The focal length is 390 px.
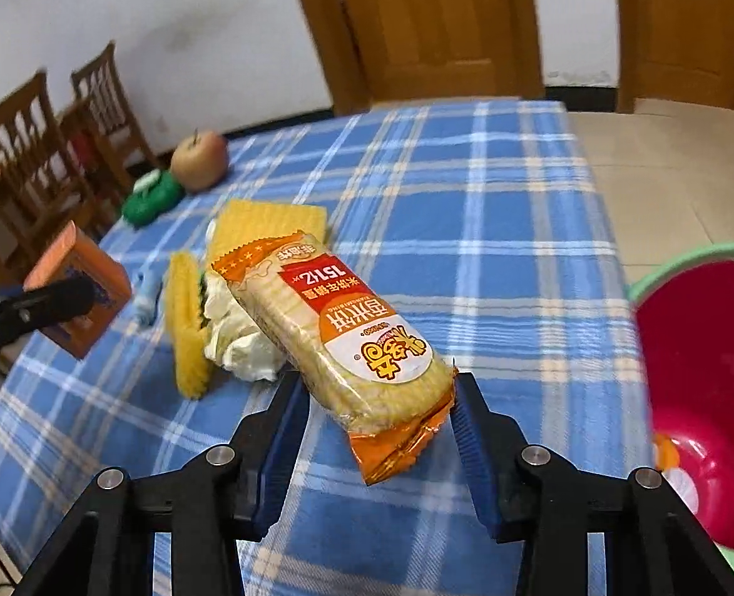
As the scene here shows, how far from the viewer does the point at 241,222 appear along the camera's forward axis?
0.25 m

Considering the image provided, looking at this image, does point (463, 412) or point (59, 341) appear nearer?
point (463, 412)

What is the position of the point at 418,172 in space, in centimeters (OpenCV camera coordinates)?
(4.3, -10.4, 30.9)

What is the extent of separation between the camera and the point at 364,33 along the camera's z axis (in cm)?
161.4

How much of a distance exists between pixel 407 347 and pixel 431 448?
0.07m

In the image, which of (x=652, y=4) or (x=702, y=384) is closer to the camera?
(x=702, y=384)

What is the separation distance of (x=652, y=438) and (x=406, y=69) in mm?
1986

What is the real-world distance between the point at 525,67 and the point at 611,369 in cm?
166.6

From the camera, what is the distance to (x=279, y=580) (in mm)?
132

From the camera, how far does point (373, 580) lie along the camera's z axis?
12.6 centimetres

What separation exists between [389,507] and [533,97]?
5.808 ft

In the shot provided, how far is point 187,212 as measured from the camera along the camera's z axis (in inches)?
15.16

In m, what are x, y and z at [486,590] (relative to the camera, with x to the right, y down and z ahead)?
(0.044, 0.113, 0.112)

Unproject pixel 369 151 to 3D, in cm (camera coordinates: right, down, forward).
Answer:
(0.2, -14.3, 36.1)

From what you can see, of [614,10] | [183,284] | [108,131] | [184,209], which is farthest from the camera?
[108,131]

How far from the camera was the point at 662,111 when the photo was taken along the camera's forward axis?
1.28m

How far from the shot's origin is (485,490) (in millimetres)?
74

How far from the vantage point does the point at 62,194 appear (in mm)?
1006

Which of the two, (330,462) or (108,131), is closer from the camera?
(330,462)

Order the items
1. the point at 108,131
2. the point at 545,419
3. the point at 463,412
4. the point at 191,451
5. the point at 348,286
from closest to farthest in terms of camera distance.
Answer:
the point at 463,412 < the point at 348,286 < the point at 545,419 < the point at 191,451 < the point at 108,131

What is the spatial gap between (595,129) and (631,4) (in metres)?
0.62

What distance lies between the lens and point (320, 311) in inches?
4.59

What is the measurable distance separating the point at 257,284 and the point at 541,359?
13.4cm
